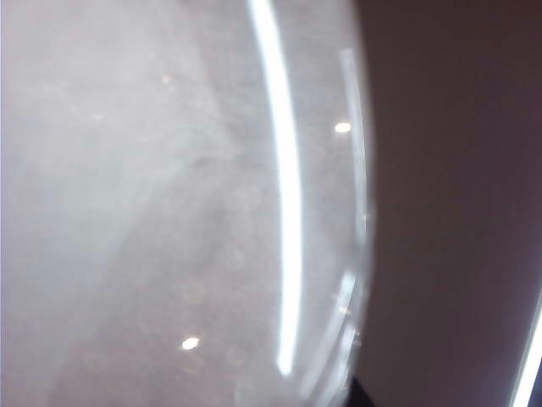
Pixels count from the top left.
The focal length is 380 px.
dist the spot at pixel (444, 50) to the spot at pixel (483, 323)? (Unit: centimetres) 27.2 cm.
Estimate, in the real 3D scene, the distance from the spot at pixel (502, 41) to the spot at pixel (464, 102). (Unit: centimetres) 5.6 cm.
So how far away from us is the spot at pixel (400, 149) in this picture? (Unit: centimetres) 37.9 cm.
What is the distance between the camera and the spot at pixel (483, 323)? (Unit: centimetres) 39.7 cm.
In three-dimensional space, how far apart are the spot at pixel (485, 199) and the spot at pixel (500, 57)? (Unit: centimetres) 12.7 cm.
How far does the spot at pixel (485, 199) lie from the point of view of this shot? (Unit: centimetres) 36.7 cm.
Could you check if the spot at pixel (464, 102) is closer to the camera than 50 cm? Return a boolean. True
